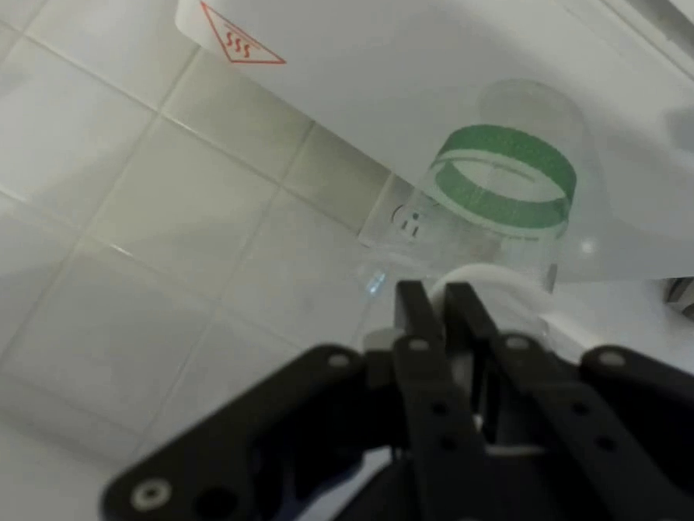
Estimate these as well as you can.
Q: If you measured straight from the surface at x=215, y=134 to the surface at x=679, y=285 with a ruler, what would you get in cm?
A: 47.0 centimetres
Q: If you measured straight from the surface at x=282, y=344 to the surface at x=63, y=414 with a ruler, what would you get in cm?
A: 16.6 centimetres
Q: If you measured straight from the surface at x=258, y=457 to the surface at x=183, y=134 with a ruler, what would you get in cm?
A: 39.9 centimetres
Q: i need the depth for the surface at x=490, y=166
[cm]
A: 24.0 centimetres
